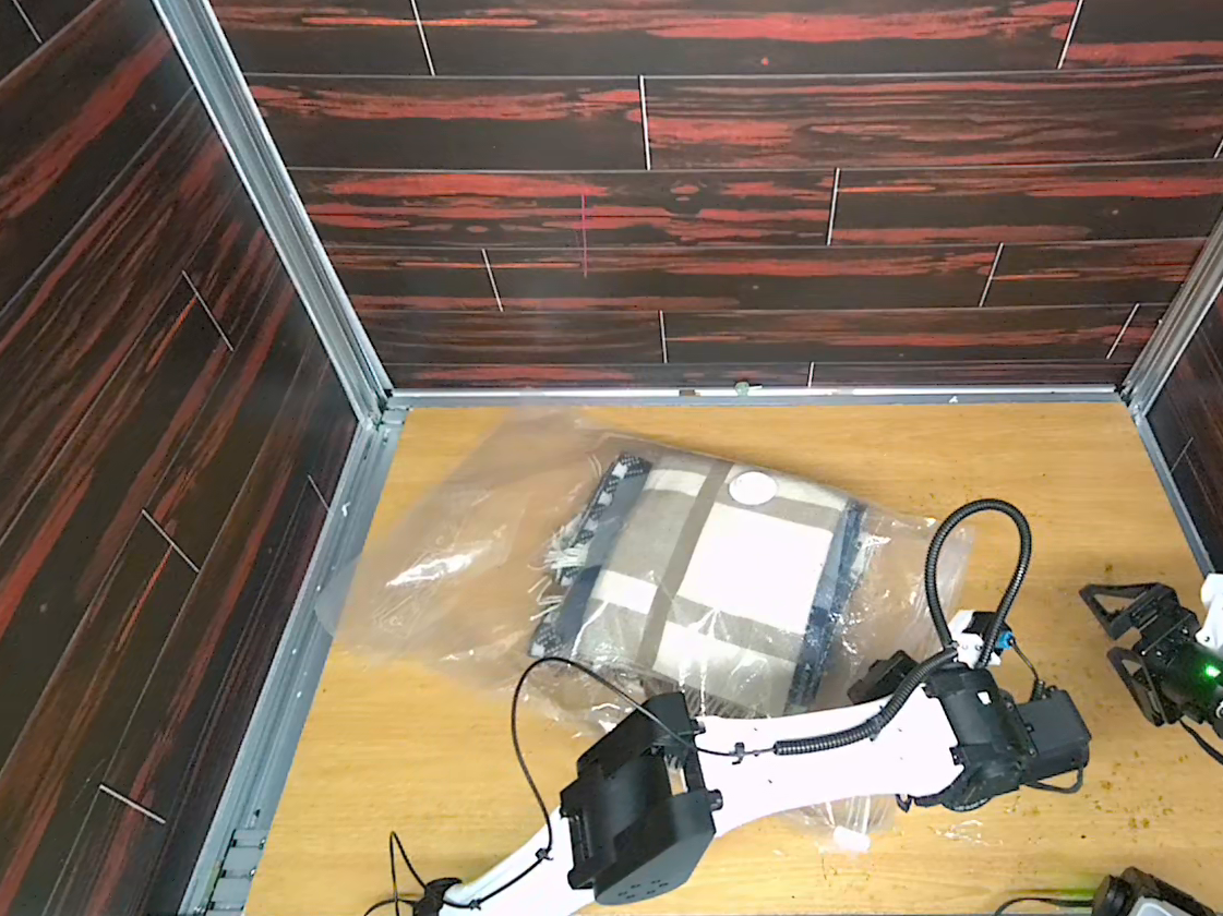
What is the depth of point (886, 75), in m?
0.864
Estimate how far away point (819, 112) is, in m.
0.892
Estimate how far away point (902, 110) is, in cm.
89.5
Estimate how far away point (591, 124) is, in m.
0.901
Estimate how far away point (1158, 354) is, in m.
1.164
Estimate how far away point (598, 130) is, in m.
0.905
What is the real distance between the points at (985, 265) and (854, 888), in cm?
77.7
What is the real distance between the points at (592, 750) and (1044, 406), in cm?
94.8
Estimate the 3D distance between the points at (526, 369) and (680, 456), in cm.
39.3
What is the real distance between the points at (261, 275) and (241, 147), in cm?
14.5
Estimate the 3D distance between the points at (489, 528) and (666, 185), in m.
0.470
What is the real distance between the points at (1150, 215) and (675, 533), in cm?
71.8
